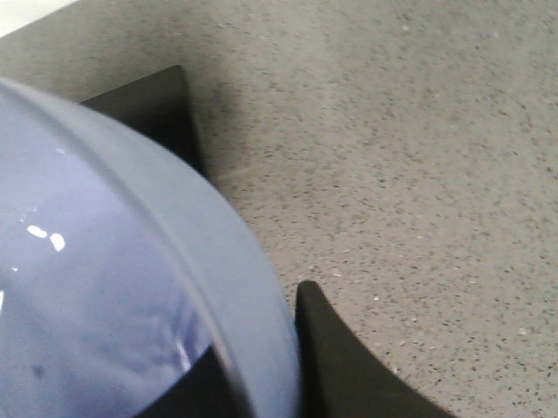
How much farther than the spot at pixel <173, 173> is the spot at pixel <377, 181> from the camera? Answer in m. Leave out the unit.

0.223

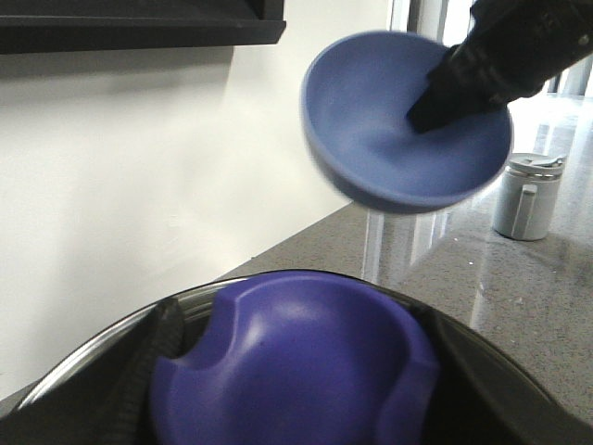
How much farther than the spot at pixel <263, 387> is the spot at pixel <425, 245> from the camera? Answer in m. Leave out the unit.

0.617

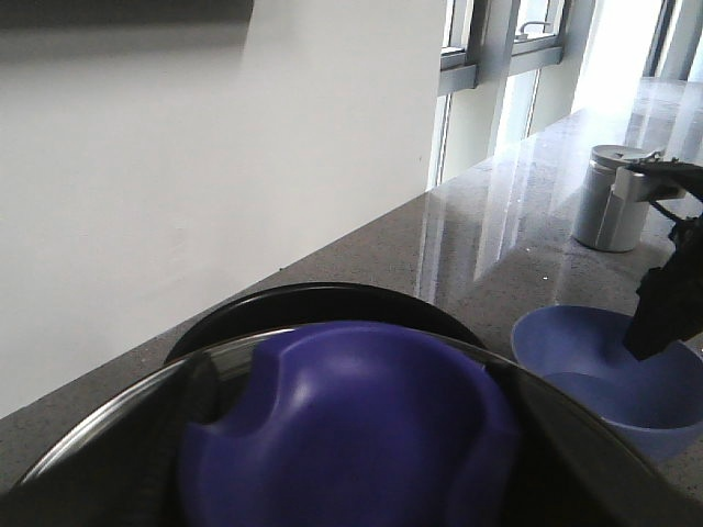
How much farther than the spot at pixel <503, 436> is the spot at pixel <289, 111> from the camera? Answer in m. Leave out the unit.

0.479

